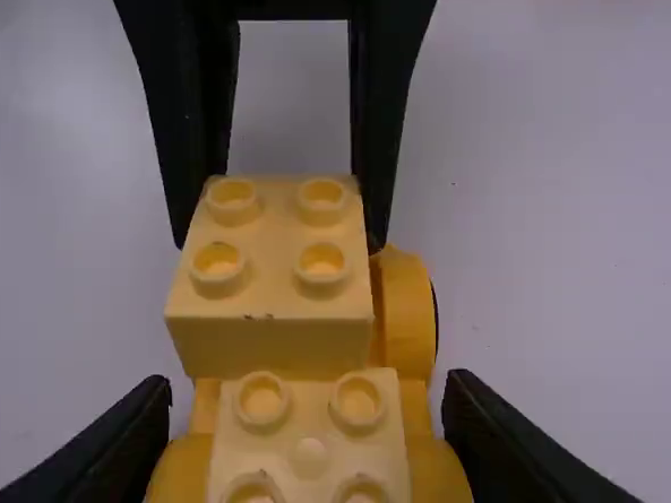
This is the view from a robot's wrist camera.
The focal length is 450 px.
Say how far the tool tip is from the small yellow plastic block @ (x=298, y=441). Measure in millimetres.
22

